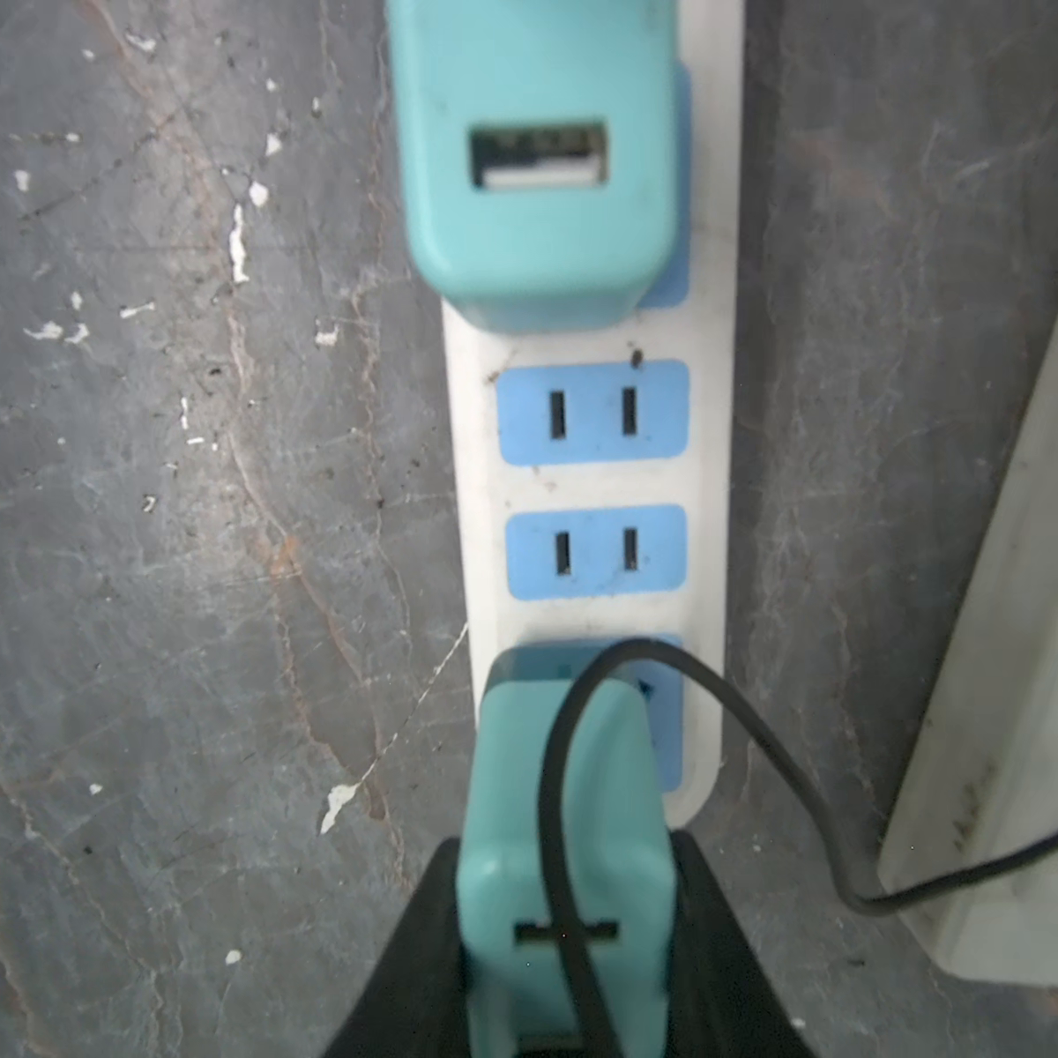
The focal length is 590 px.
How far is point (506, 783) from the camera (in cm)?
7.7
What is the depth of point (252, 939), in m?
0.162
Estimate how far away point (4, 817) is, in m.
0.149
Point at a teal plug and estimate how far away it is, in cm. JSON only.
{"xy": [615, 819], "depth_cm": 7.2}
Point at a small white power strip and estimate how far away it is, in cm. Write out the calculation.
Position in the image: (708, 459)
Edges: (446, 349), (731, 358)
Size in the image = √((731 - 446)² + (358 - 349)²) = 285 px
Real size ≈ 4.9 cm
Distance = focal length × real size / size in the image = 590 × 4.9 / 285 = 10.1 cm
